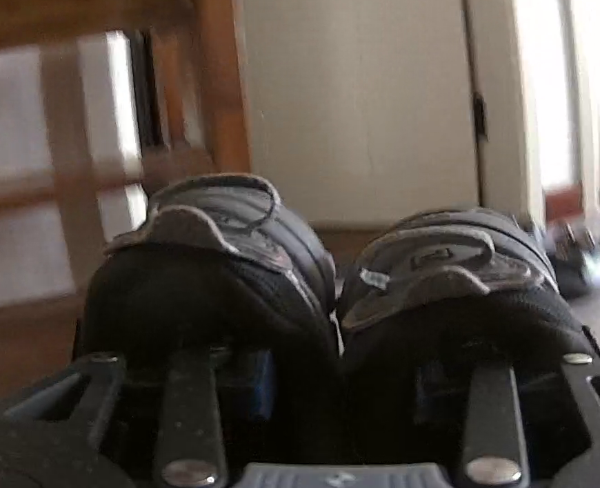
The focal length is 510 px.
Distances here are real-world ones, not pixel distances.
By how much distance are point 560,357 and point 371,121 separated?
119.3 cm

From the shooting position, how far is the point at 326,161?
130.9cm

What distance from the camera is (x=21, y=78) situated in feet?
2.10

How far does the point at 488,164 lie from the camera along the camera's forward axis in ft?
3.61

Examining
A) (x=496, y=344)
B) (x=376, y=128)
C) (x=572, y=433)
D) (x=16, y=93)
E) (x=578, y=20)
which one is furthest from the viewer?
(x=376, y=128)

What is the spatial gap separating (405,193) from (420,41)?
372 millimetres

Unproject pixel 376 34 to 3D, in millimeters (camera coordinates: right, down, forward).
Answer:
(177, -503, 1156)

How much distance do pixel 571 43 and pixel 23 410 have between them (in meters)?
1.21

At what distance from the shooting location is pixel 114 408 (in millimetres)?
75

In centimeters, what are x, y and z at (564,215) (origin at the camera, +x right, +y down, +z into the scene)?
(60.9, -6.0, 107.8)

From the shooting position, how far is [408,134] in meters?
1.19

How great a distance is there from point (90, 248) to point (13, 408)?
0.74 meters

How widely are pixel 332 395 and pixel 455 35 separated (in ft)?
3.68

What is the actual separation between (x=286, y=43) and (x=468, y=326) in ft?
4.32

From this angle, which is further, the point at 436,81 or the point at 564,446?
the point at 436,81

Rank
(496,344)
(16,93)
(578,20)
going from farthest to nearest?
(578,20) > (16,93) > (496,344)

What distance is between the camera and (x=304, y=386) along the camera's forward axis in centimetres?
9.4

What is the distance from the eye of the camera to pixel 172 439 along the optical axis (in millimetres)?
65

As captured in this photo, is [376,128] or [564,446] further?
[376,128]

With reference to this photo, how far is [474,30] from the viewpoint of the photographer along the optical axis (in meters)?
1.01

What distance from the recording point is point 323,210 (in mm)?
1360

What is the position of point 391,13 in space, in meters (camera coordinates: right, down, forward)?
(0.209, -0.544, 1.118)

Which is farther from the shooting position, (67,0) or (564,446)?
(67,0)
